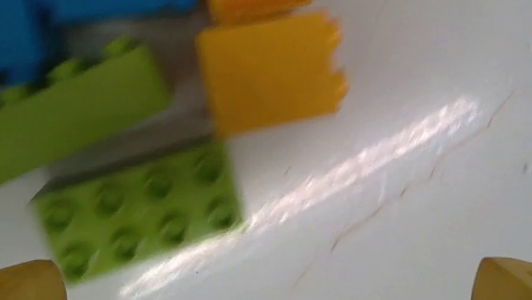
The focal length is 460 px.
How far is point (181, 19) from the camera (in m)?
0.16
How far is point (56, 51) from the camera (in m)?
0.14
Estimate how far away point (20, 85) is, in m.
0.13
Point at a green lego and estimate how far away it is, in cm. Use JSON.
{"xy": [33, 126], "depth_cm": 12.8}
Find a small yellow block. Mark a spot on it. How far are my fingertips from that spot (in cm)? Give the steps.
Where the fingertips would meet: pixel (267, 283), depth ≈ 9.4 cm
Small yellow block: pixel (268, 73), depth ≈ 13.6 cm
Ahead = object depth - fingertip depth = 13.6 - 9.4 = 4.2 cm
Right of the fingertips ≈ 0.1 cm
Down from the fingertips ≈ -4.6 cm
Straight-line distance = √(ahead² + right² + down²) = √(4.2² + 0.1² + (-4.6)²) = 6.2 cm
